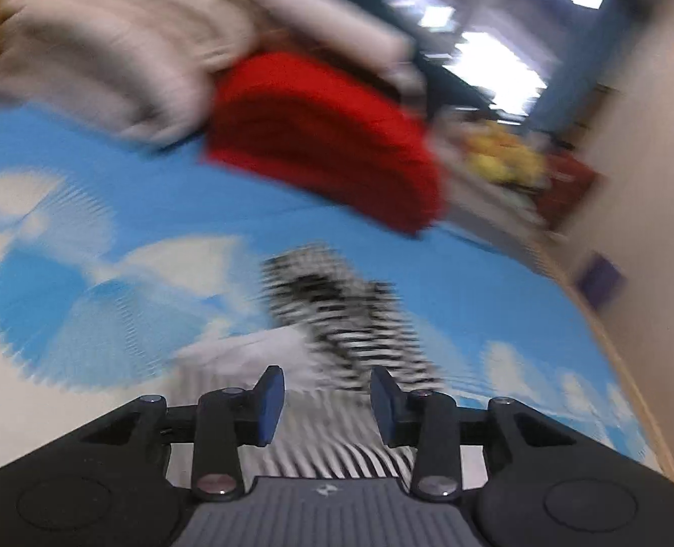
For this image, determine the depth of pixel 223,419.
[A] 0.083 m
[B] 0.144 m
A
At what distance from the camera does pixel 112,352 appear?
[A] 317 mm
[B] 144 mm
A
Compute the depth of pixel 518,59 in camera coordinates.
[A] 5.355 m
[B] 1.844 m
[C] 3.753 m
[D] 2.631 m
B
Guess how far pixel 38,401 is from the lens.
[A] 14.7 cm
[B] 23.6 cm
B
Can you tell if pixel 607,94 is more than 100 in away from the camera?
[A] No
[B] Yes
A
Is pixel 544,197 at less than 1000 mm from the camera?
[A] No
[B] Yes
A
